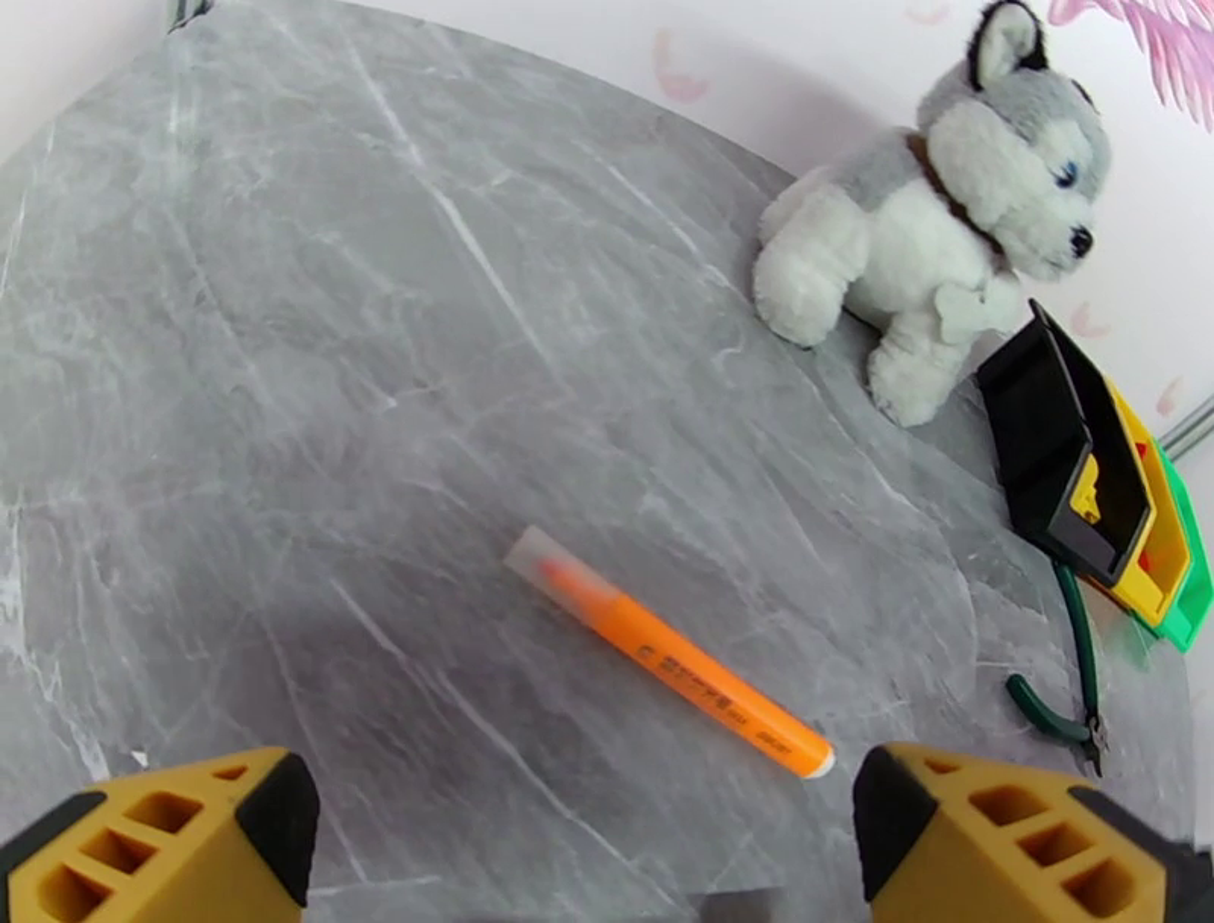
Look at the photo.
<question>Which half of the photo could you skip when looking for the toy dog, left or right?</question>
<answer>Left</answer>
<question>Which side of the toy dog do I nudge, left or right, so it ends up closer to the middle of the image?</question>
<answer>Right</answer>
